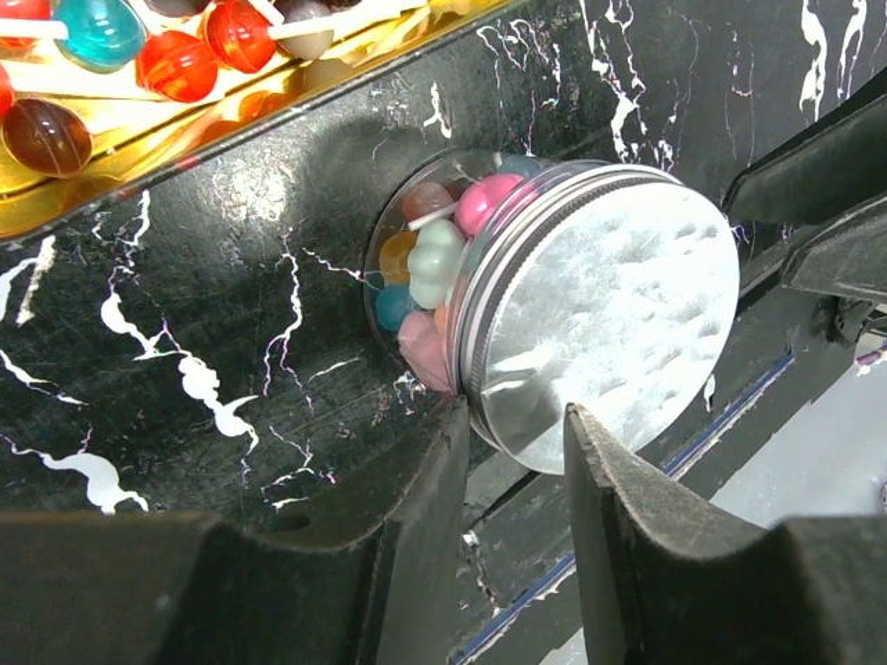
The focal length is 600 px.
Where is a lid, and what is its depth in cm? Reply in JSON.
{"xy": [600, 305], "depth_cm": 14.6}
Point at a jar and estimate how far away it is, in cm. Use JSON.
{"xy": [552, 269], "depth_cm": 13.4}
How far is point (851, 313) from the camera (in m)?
0.418
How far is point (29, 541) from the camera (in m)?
0.033
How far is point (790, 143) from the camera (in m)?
0.178
